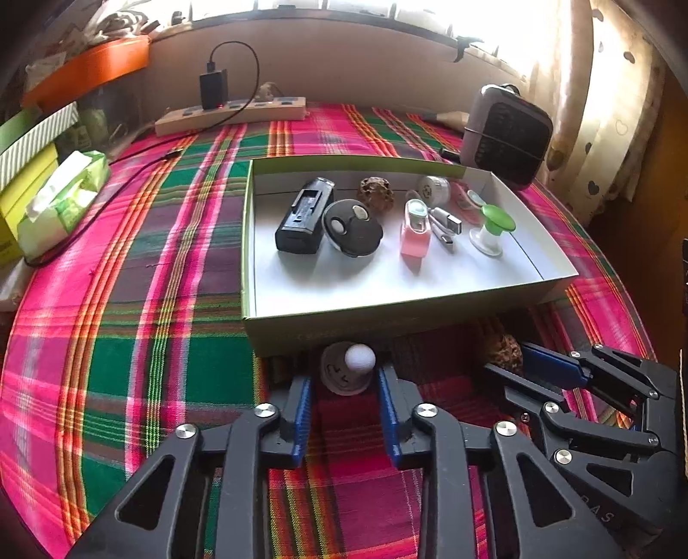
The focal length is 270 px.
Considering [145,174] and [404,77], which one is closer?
[145,174]

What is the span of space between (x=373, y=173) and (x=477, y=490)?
9.49 inches

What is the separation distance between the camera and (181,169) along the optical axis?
9.02 inches

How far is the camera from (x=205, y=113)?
30.1 centimetres

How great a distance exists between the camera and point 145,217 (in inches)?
7.09

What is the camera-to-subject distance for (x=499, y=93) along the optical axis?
0.677ft

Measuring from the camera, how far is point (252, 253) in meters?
0.15

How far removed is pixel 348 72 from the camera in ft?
1.32

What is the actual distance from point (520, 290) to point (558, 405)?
7.5 centimetres

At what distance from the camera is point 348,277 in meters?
0.16

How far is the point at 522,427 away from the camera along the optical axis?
0.12 metres

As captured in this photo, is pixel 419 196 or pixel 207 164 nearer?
pixel 419 196

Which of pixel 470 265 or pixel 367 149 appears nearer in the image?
pixel 470 265

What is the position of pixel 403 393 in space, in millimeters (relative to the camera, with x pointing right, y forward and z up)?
(22, 91, -37)

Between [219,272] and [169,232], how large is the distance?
0.07 meters

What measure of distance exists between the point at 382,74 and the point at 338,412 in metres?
0.60

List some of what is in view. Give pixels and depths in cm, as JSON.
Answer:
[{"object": "pink clip", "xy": [415, 229], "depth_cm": 17.6}, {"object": "USB plug", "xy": [445, 222], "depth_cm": 19.4}, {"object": "plaid tabletop", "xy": [129, 301], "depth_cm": 13.2}, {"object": "box", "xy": [387, 318], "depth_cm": 11.9}, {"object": "green stopper", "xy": [492, 230], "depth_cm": 18.8}, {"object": "white knob", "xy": [353, 365], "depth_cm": 10.5}]

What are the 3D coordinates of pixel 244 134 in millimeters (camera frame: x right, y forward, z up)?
(-134, 293, 212)
